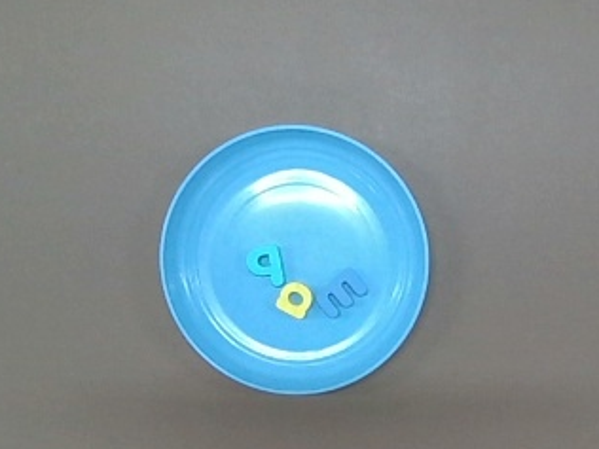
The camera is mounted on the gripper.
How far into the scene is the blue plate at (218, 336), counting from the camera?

0.56 m.

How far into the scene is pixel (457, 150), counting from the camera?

0.56 m.

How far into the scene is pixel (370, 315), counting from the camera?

0.55 m.

